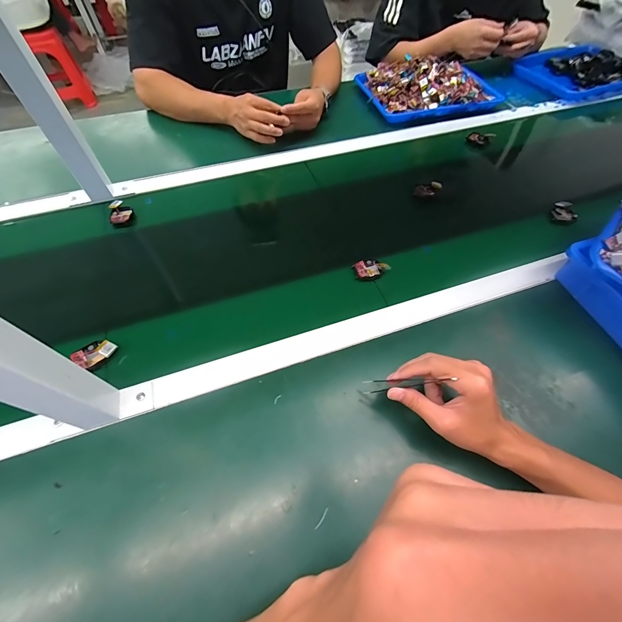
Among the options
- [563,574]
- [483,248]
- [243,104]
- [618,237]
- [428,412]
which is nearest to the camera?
[563,574]

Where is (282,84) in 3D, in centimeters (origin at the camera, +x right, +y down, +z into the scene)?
(-8.9, -71.2, 96.9)

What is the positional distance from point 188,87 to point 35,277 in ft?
1.731

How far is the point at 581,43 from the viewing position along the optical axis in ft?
3.308

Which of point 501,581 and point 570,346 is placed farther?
point 570,346

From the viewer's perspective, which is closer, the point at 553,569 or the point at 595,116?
the point at 553,569

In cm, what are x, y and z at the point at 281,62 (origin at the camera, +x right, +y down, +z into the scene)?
(-8.4, -71.2, 88.5)

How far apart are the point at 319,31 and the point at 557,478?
1.048 m

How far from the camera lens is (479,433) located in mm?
319

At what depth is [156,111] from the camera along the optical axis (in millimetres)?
761

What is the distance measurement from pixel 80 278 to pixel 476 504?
0.861m

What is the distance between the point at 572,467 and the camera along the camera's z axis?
31.6cm

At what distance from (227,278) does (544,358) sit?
2.652ft

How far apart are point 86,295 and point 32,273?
0.385 feet

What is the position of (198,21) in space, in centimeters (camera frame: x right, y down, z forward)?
(-27.0, -69.2, 73.7)

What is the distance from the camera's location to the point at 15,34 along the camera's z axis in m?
0.397

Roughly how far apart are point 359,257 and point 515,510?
2.649ft

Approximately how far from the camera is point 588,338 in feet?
1.504

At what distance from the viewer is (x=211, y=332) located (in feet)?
1.555

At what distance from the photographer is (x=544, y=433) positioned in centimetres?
38.1

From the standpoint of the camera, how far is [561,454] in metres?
0.329

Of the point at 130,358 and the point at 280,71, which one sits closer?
the point at 130,358

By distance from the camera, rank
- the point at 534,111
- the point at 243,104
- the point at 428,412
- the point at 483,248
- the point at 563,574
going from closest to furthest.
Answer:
the point at 563,574, the point at 428,412, the point at 483,248, the point at 243,104, the point at 534,111
